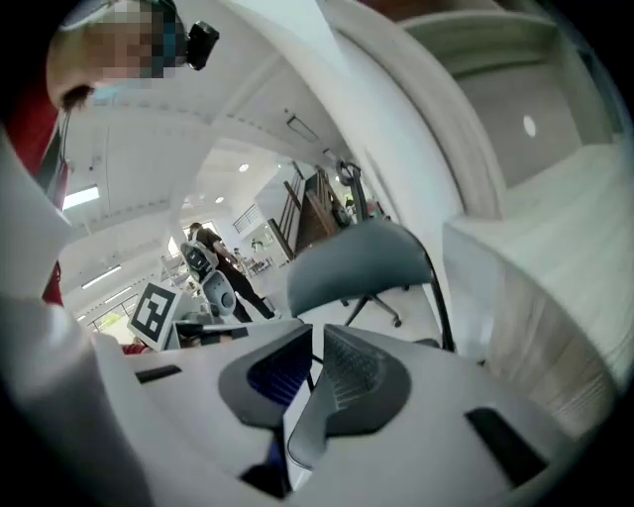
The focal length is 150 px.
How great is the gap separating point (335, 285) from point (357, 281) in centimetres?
6.4

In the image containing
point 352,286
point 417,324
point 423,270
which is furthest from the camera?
point 417,324

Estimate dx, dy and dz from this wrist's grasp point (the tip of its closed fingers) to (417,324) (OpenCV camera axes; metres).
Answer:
(0.616, 0.393, 0.674)

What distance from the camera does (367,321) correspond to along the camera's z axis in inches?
40.14

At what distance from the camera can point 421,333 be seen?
715mm

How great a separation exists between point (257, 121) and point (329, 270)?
2.50 m

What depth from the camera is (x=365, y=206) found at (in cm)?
79.9

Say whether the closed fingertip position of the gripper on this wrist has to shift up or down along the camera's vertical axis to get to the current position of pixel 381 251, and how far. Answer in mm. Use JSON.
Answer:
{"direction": "up", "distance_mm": 56}

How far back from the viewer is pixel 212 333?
14.7 cm

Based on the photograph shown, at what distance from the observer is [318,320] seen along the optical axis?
1.34 metres

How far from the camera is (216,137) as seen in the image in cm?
124.9

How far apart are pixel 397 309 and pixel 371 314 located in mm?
195

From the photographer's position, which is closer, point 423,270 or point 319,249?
point 423,270

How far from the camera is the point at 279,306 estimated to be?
202.0cm

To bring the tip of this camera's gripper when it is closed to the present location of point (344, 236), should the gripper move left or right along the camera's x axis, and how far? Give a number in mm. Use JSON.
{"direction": "right", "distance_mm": 75}

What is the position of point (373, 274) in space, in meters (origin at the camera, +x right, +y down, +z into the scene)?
(0.135, 0.055, 0.353)

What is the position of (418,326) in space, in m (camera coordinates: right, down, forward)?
(0.608, 0.453, 0.766)

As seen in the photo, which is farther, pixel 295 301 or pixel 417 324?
pixel 417 324

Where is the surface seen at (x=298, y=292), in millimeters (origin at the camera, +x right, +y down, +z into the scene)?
(-65, 130, 470)

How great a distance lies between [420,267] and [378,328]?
80.9cm

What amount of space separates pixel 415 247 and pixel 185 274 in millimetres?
3561

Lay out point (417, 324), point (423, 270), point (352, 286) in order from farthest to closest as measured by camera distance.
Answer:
point (417, 324) → point (352, 286) → point (423, 270)

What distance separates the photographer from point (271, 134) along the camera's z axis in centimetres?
208.6

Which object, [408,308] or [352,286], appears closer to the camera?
[352,286]

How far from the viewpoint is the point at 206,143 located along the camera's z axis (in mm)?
1290

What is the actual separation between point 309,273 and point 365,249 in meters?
0.18

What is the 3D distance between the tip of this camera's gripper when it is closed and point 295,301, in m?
0.40
